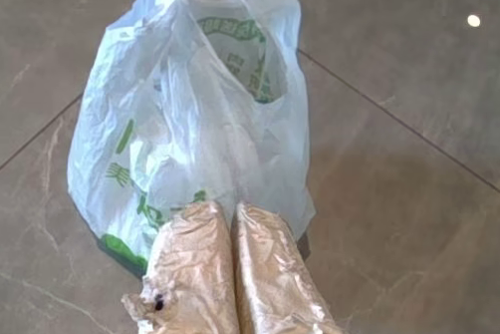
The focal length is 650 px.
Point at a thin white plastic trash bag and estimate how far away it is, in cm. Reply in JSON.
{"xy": [189, 137], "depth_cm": 51.1}
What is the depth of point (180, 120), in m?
0.505
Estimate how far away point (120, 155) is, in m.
0.578
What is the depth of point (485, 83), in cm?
81.9
